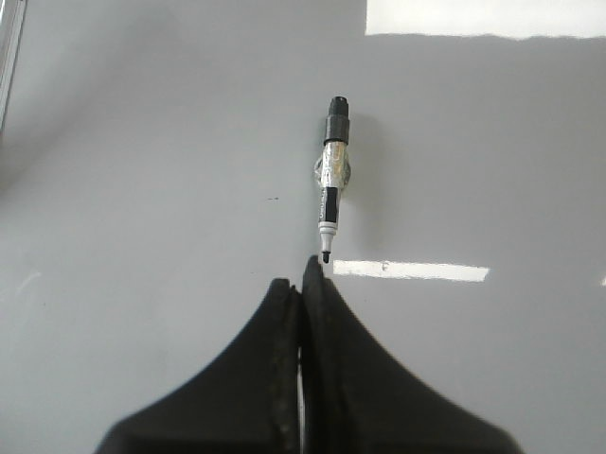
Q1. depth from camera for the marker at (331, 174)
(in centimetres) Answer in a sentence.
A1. The marker at (331, 174) appears at a camera distance of 36.4 centimetres.

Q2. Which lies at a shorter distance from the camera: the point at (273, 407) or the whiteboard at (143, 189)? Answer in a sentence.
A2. Checking the point at (273, 407) against the whiteboard at (143, 189), the one with less depth is the point at (273, 407).

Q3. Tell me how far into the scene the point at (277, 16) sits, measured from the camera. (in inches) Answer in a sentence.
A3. From the viewpoint of this photo, the point at (277, 16) is 16.7 inches away.

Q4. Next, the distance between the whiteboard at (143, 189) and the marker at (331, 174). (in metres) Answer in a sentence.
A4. The actual distance between the whiteboard at (143, 189) and the marker at (331, 174) is close to 0.158 metres.

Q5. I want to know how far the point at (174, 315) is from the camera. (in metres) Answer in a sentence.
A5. Relative to the camera, the point at (174, 315) sits at a depth of 0.365 metres.

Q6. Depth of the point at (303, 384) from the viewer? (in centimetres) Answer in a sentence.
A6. The point at (303, 384) sits 10.7 centimetres from the camera.

